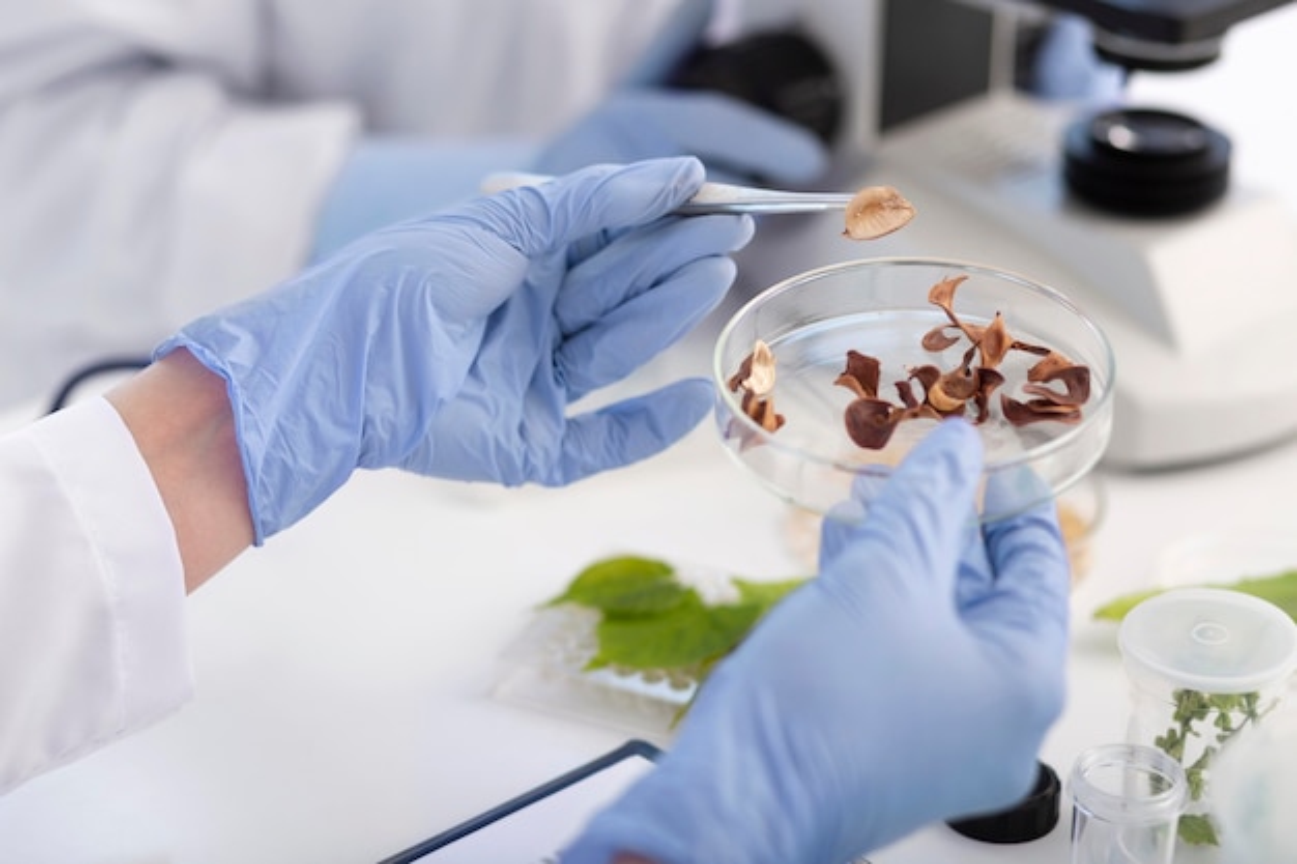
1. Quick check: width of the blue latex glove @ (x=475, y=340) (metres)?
0.084
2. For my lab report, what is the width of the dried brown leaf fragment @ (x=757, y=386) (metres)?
0.012
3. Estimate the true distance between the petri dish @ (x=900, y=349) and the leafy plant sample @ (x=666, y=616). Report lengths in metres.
0.119
